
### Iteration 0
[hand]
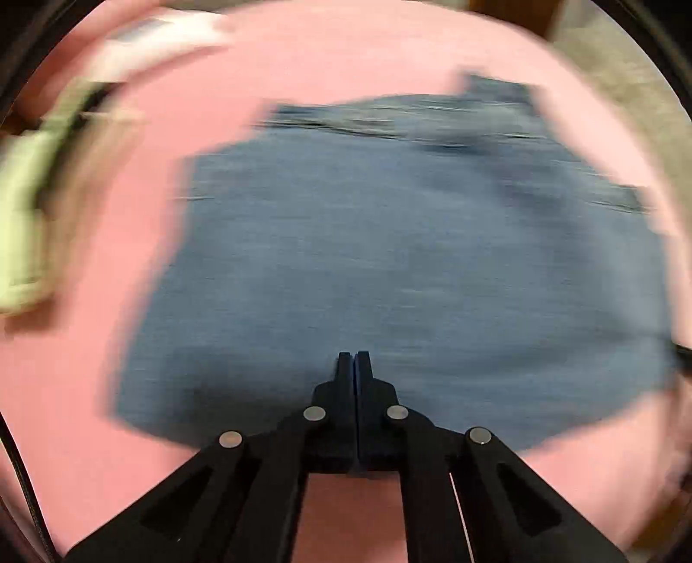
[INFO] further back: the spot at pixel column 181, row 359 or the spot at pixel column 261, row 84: The spot at pixel column 261, row 84.

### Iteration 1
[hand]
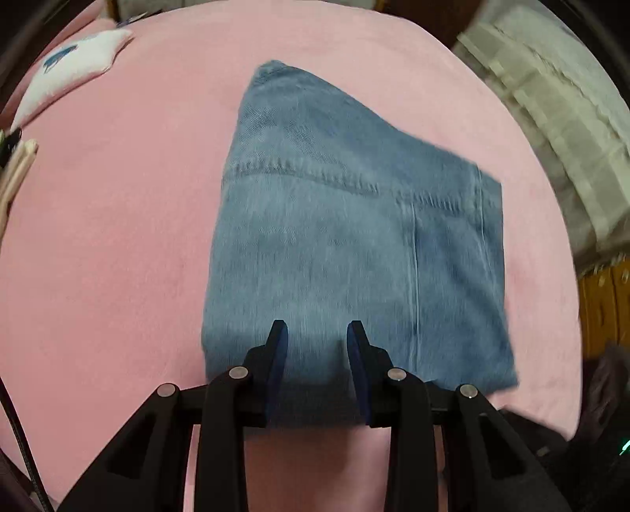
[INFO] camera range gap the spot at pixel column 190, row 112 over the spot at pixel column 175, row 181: 1.1 inches.
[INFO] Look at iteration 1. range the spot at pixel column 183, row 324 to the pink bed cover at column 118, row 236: 4.2 inches.
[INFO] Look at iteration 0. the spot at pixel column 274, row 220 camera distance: 6.2 inches.
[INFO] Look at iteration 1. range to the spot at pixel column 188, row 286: 6.6 inches.
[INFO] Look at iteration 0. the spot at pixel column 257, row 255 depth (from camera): 6.1 inches.
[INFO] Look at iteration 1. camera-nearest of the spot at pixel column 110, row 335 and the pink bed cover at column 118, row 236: The spot at pixel column 110, row 335.
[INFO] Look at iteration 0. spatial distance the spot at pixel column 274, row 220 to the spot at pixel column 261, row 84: 7.1 inches.
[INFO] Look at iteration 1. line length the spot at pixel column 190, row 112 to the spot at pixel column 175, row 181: 4.3 inches.
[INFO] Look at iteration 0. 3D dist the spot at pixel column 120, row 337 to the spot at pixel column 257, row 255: 4.9 inches.
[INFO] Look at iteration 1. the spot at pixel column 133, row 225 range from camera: 6.8 inches.
